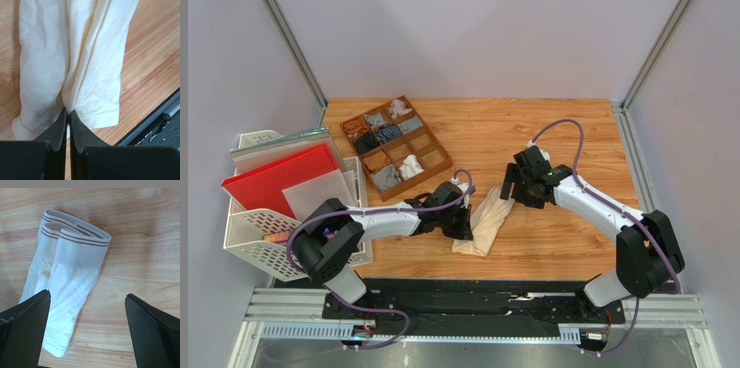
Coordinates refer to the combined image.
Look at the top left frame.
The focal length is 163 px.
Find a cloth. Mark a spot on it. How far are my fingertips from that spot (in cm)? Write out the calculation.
Where the fingertips would meet: at (68, 112), depth: about 14.9 cm
Cloth: at (72, 63), depth: about 13.3 cm
Forward = object depth - fingertip depth = 13.3 - 14.9 = -1.6 cm
Right of the fingertips: about 0.3 cm
Down from the fingertips: about -4.2 cm
Total distance = sqrt(forward^2 + right^2 + down^2) = sqrt((-1.6)^2 + 0.3^2 + (-4.2)^2) = 4.5 cm
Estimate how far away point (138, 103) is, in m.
0.228
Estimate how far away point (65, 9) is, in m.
0.122
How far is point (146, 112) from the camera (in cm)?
24.5
